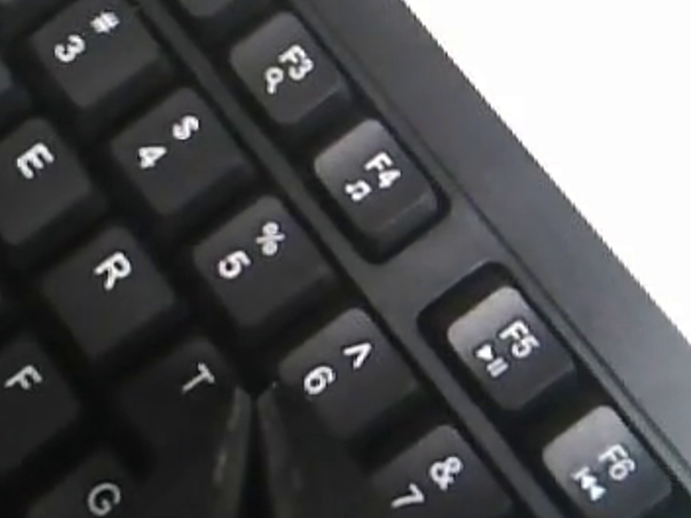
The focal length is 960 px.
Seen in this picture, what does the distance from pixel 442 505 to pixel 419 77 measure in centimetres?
5.7

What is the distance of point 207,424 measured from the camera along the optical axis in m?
0.10

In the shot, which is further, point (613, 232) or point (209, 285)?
point (613, 232)

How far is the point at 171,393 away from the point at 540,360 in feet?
0.16

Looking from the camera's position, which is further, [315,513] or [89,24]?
[89,24]

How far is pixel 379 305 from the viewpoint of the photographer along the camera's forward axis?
131 mm

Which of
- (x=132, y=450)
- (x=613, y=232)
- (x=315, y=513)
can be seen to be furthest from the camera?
(x=613, y=232)

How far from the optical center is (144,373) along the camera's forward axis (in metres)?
0.13

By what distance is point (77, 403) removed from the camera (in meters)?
0.13

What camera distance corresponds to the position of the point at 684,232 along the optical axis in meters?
0.16

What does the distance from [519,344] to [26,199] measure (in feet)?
0.23

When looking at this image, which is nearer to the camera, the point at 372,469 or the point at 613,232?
the point at 372,469

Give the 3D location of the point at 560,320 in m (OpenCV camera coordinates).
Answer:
(0.028, 0.008, 0.132)

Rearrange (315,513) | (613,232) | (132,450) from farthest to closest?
1. (613,232)
2. (132,450)
3. (315,513)

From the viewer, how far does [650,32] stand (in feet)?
0.53

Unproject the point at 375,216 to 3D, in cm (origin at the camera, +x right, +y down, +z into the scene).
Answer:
(0.4, -0.6, 13.0)

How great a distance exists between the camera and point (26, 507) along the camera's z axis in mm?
126

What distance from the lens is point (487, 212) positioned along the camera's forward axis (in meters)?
0.13

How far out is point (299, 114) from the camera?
0.13 m

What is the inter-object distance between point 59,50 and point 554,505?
90mm

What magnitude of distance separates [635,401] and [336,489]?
0.06 meters

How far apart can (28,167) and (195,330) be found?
32 millimetres

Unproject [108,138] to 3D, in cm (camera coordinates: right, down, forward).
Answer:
(-3.3, -1.7, 13.1)
